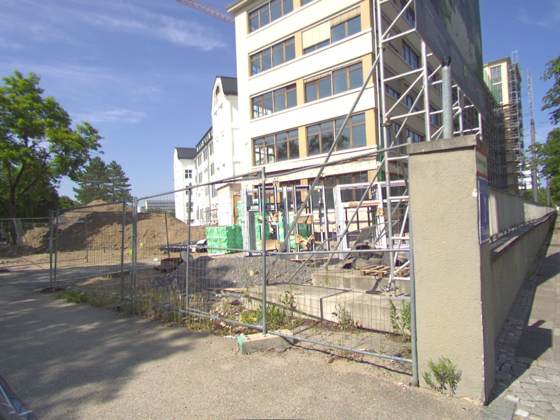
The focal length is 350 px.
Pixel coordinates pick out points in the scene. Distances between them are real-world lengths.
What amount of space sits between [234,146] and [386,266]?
39.2m

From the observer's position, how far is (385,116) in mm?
4458

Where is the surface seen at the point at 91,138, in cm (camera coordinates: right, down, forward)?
(-1346, -495, 2465)

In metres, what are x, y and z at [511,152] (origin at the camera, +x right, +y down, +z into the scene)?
(43.41, -10.38, 66.09)

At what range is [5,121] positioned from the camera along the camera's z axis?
2580 cm

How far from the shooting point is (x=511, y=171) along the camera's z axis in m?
63.9

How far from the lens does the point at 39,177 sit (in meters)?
23.1

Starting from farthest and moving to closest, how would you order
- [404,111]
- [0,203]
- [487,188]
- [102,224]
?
[0,203], [102,224], [404,111], [487,188]

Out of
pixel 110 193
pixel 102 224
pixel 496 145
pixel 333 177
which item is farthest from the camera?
pixel 110 193

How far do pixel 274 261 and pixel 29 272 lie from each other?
10849mm

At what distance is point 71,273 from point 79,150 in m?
12.6

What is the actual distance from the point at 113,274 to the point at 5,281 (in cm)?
350

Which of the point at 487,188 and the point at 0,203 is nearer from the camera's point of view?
the point at 487,188

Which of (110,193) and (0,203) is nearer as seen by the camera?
(0,203)

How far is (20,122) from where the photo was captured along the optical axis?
20.8 m

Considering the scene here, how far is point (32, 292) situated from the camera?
8887mm

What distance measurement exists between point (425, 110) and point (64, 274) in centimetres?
1350

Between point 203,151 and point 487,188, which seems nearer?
point 487,188

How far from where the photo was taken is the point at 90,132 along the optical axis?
82.2 feet

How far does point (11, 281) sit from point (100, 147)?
1580 centimetres

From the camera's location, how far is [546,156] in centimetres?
2346

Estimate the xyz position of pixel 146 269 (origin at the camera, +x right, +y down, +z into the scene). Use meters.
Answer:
(-4.98, 2.15, 12.93)

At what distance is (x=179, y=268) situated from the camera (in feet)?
32.8
